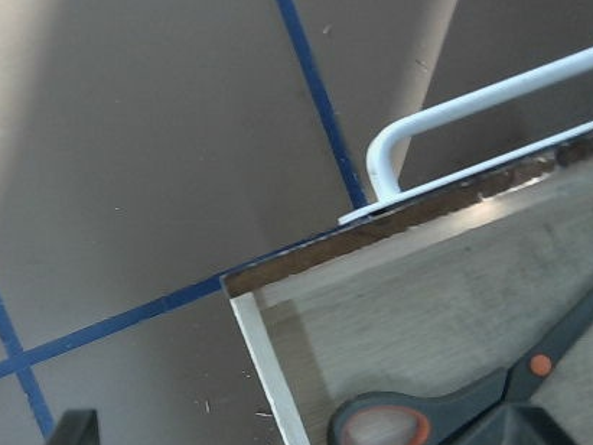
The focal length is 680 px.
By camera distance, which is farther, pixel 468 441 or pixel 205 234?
pixel 205 234

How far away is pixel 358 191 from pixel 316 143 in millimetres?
41

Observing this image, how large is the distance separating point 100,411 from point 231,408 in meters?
0.083

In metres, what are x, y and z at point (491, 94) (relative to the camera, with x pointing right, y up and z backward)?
(0.094, 0.062, -0.337)

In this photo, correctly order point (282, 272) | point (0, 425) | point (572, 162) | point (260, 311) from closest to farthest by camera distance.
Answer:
point (282, 272)
point (572, 162)
point (260, 311)
point (0, 425)

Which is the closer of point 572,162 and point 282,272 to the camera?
point 282,272

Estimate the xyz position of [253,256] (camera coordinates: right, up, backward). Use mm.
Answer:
(-28, -22, -429)

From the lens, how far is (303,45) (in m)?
0.431

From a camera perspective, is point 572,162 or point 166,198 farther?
point 166,198

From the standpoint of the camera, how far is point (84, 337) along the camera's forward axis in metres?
0.412

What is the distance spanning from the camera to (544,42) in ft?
1.506

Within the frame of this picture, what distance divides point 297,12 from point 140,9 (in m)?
0.097

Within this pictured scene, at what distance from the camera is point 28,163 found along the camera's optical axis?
0.403m

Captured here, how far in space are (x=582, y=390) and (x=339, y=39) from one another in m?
0.248

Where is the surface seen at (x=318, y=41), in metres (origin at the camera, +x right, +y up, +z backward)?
(0.013, 0.114, -0.433)

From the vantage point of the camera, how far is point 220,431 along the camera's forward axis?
429mm

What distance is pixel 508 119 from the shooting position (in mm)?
457

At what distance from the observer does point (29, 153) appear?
40.3 centimetres

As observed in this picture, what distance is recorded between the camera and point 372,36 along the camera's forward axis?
0.439 m

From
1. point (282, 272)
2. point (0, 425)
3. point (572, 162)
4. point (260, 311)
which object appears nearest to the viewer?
point (282, 272)

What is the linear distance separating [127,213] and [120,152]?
0.038m

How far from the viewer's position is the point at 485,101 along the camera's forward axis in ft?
1.106

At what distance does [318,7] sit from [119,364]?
0.844 ft
